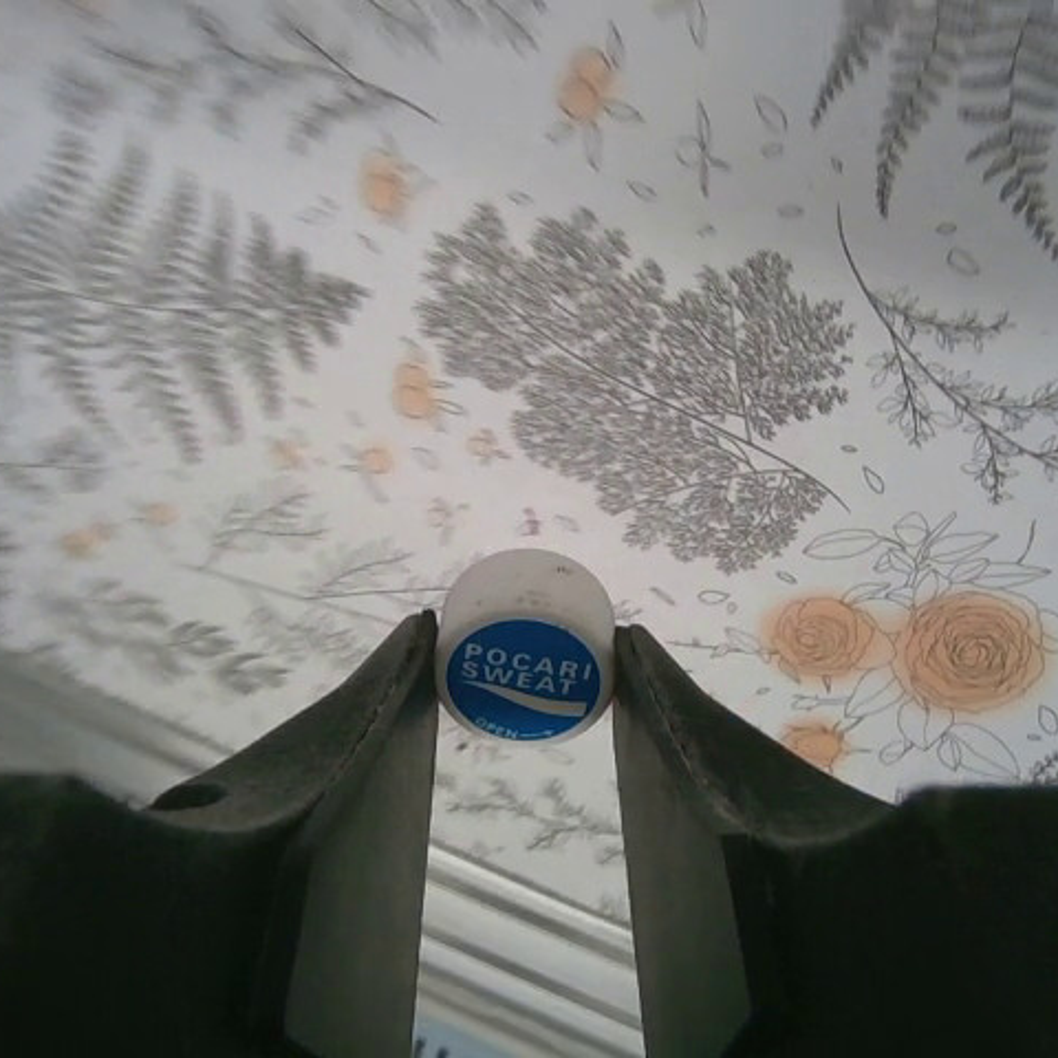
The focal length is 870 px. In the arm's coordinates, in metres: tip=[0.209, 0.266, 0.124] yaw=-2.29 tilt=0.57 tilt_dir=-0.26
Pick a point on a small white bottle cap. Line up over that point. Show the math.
Small white bottle cap: at (525, 618)
Spot straight below the gripper: (527, 636)
Offset right in the picture ~ 0.004 m
Offset up in the picture ~ 0.013 m
Picture right, in the arm's axes = (cos(yaw), sin(yaw)) = (cos(-2.29), sin(-2.29)) = (-0.659, -0.752)
Picture up, in the arm's axes = (-sin(yaw), cos(yaw)) = (0.752, -0.659)
Move = offset right * picture right + offset up * picture up = 0.004 * (-0.659, -0.752) + 0.013 * (0.752, -0.659) = (0.007, -0.012) m
Target = tip + move = (0.209, 0.266) + (0.007, -0.012) = (0.216, 0.254) m
Length of the move = sqrt(0.007**2 + (-0.012)**2) = 0.014 m
Lined up already (within 0.02 m)? 0.014 < 0.02, so yes
